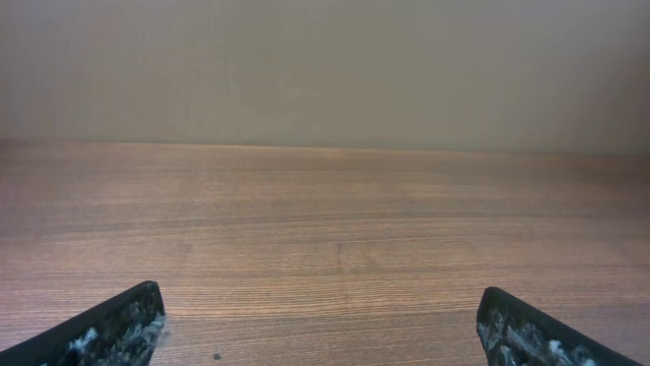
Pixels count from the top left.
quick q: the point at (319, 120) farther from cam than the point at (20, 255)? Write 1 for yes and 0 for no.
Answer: 1
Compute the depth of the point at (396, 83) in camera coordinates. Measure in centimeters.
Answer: From where the picture was taken, the point at (396, 83) is about 60.9 centimetres away.
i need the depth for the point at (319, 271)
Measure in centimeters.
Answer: The z-distance from the camera to the point at (319, 271) is 34.9 centimetres.
